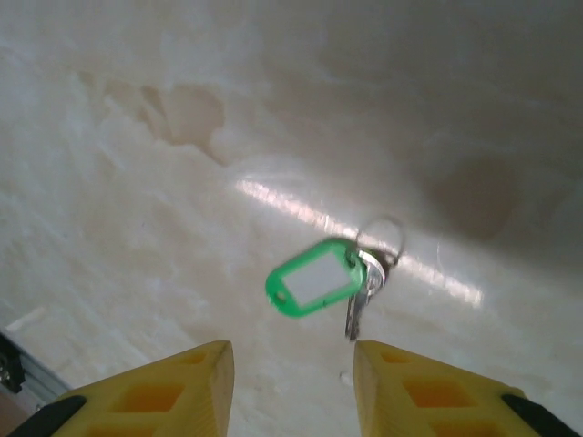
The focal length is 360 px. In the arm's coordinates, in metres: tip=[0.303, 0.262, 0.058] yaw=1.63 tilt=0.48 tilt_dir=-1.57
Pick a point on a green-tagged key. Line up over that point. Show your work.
Green-tagged key: pixel (314, 278)
Where the gripper would land: (351, 273)
Error right in the picture ≈ -0.014 m
Error up in the picture ≈ -0.007 m
Picture right, in the arm's axes = (cos(yaw), sin(yaw)) = (cos(1.63), sin(1.63)) = (-0.059, 0.998)
Picture up, in the arm's axes = (-sin(yaw), cos(yaw)) = (-0.998, -0.059)
Move = error right × picture right + error up × picture up = -0.014 × (-0.059, 0.998) + (-0.007) × (-0.998, -0.059) = (0.008, -0.014) m
New position = tip + move = (0.303, 0.262) + (0.008, -0.014) = (0.311, 0.248) m
Distance to move = √(0.008² + (-0.014)²) = 0.016 m
Lined up to begin with (within 0.02 m)? 0.016 < 0.02, so yes
